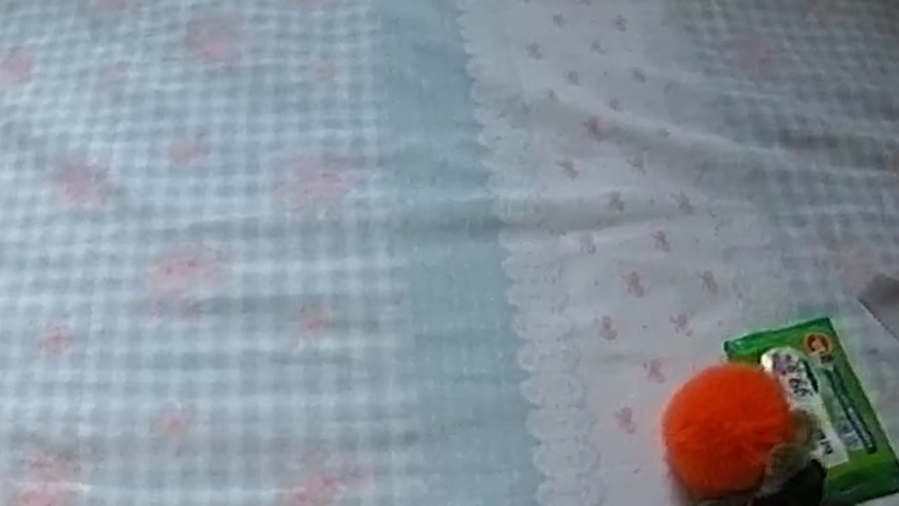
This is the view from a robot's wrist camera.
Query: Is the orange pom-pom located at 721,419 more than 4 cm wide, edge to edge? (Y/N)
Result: Y
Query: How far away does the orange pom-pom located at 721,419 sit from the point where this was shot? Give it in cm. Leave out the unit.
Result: 43.7
